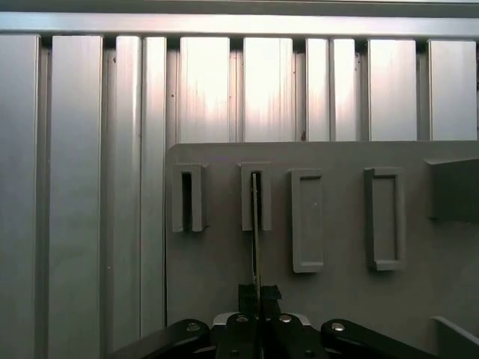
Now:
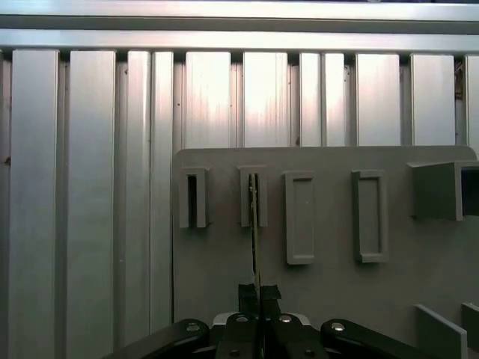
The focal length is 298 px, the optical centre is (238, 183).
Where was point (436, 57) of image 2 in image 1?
[457, 44]
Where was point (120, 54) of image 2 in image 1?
[108, 40]
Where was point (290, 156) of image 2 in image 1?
[296, 152]
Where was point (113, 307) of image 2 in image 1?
[100, 319]
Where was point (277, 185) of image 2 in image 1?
[282, 185]
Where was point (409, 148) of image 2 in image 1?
[426, 143]
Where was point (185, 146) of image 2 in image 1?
[179, 141]
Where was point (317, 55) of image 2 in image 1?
[325, 41]
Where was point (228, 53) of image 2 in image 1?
[227, 39]
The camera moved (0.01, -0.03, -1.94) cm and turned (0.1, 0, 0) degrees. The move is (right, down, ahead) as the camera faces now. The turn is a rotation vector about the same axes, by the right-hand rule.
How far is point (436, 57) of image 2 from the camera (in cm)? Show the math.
In image 1: (457, 44)
Lens distortion: small
Without the rotation = (457, 44) rotated by (-0.1, 0, 0) degrees = (457, 45)
Disparity in x = 457 - 436 = 21 px
Pixels from centre = 457 - 238 = 219 px
Depth = (focal length * move right - pixels from centre * move ahead) / disparity = (298 * 0.01 - 219 * (-1.94)) / 21 = (2.98 - (-424.86)) / 21 = 427.84 / 21 = 20.4 cm
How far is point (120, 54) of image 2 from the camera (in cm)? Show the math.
In image 1: (108, 40)
Lens distortion: small
Without the rotation = (108, 40) rotated by (-0.1, 0, 0) degrees = (108, 41)
Disparity in y = 41 - 54 = -13 px
Pixels from centre = 41 - 183 = -142 px
Depth = (focal length * move down - pixels from centre * move ahead) / disparity = (298 * (-0.03) - (-142) * (-1.94)) / (-13) = (-8.94 - 275.48) / (-13) = -284.42 / (-13) = 21.9 cm
